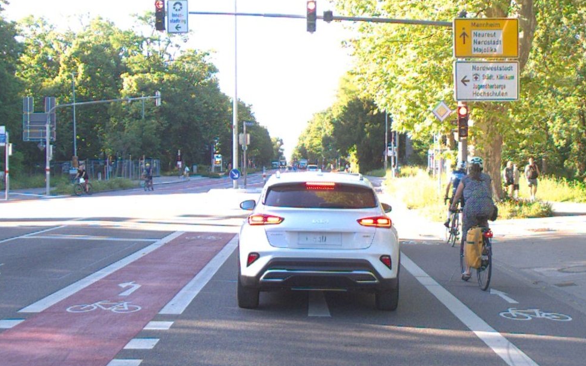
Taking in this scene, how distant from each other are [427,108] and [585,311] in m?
17.1

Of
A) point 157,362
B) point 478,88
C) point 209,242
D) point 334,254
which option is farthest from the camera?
point 478,88

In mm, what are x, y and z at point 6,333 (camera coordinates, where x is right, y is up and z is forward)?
(-2648, -1330, 9107)

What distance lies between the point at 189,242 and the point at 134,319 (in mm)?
9872

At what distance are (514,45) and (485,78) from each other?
1.20 m

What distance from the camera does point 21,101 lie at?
236ft

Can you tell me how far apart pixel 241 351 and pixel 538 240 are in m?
12.9

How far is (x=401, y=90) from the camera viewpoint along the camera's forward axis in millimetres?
29029

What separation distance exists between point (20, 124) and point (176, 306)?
6205 cm

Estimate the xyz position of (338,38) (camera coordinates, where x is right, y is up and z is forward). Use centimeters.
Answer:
(143, 435, 3050)

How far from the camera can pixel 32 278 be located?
1369cm

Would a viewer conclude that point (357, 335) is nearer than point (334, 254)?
Yes

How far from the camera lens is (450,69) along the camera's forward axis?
2897 centimetres

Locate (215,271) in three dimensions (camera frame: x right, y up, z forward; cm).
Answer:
(-117, -127, 1475)

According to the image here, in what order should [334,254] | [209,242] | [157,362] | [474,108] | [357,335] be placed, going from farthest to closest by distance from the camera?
[474,108] → [209,242] → [334,254] → [357,335] → [157,362]

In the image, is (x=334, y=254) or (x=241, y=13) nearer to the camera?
(x=334, y=254)

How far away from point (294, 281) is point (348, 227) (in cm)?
79

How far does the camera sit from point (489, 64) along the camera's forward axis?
86.2 ft

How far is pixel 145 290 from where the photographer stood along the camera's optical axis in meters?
12.3

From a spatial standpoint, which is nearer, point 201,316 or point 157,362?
point 157,362

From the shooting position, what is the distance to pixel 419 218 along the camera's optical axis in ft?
96.7

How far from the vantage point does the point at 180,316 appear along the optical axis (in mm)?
10260

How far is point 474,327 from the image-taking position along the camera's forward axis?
973 cm
